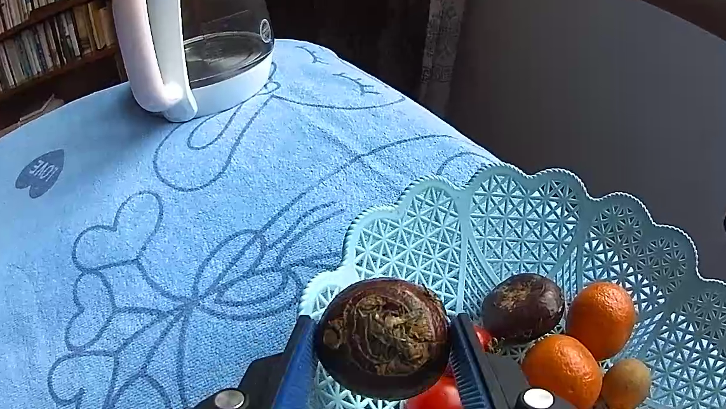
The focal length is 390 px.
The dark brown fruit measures 4.1 cm across.
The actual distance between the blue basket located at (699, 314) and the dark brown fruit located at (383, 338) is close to 17.5 cm.
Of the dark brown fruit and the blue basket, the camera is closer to the dark brown fruit.
